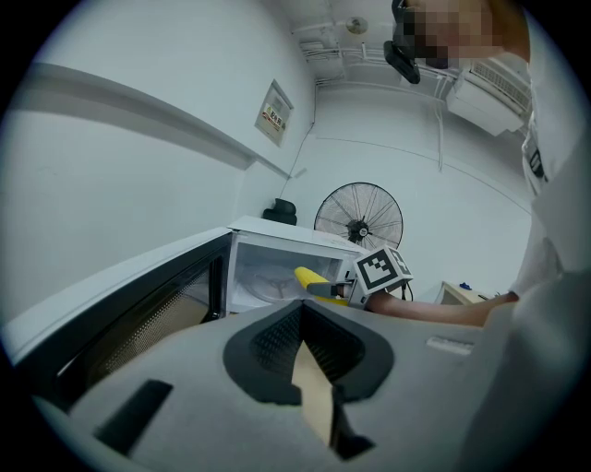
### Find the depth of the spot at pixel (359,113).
Somewhere near 56.7 inches.

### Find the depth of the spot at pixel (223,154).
Somewhere near 38.5 inches.

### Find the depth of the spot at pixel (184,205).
Somewhere near 32.6 inches.

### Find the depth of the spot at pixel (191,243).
Somewhere near 6.2 inches.

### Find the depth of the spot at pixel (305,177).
Somewhere near 69.6 inches.

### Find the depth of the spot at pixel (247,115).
Somewhere near 34.2 inches.

